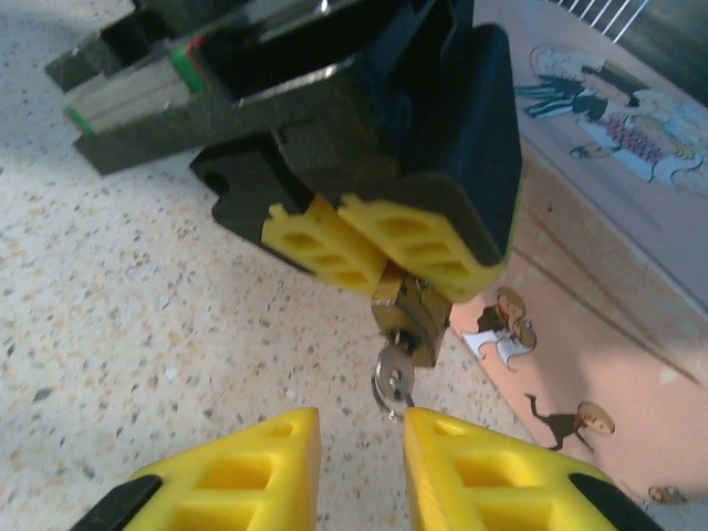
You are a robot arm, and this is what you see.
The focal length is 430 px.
From this vantage point, how far off is the key seen at (x=392, y=385)? Use inches. Reply in plain English.
Answer: Depth: 4.6 in.
Find the depth of the padlock seen at (x=407, y=320). Use inches. Reply in plain English.
Answer: About 4.4 in.
what depth is point (x=642, y=382) at
Use inches. Reply in plain English.
Answer: About 5.6 in.
